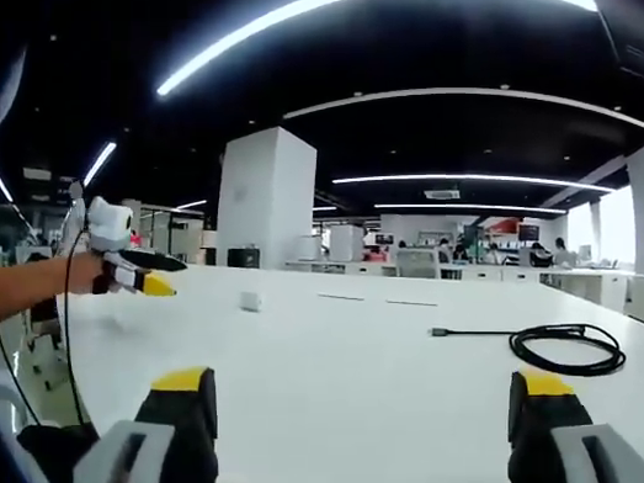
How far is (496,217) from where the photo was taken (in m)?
4.98

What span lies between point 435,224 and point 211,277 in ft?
17.58

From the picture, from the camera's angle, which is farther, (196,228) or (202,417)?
(196,228)

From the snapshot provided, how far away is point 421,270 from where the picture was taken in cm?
214.8

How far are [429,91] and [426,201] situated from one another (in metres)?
3.26

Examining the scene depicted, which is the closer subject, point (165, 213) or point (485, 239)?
point (485, 239)

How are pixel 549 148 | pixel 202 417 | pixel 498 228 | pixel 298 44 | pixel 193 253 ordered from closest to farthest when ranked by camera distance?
pixel 202 417, pixel 298 44, pixel 549 148, pixel 498 228, pixel 193 253

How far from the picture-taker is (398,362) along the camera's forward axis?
0.24 m

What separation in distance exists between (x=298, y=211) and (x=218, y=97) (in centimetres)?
199.8

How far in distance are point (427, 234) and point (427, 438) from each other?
584.6 cm

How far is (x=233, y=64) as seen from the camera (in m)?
2.19

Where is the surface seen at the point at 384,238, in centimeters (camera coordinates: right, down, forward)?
(138.6, -7.5, 565.4)

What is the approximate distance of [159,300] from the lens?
1.722 ft

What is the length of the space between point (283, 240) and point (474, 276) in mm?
2407

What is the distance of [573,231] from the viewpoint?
3.87 metres

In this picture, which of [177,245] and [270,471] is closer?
[270,471]

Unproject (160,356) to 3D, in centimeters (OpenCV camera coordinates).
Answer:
(-18.6, 12.0, 22.8)

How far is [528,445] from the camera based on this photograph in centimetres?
4.2

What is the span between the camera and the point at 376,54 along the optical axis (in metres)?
2.06

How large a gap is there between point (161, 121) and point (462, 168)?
5244mm

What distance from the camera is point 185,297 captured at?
58.2cm

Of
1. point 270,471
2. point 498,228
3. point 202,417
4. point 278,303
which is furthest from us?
point 498,228

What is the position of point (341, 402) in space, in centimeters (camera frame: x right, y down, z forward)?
(1.1, 12.2, 17.1)
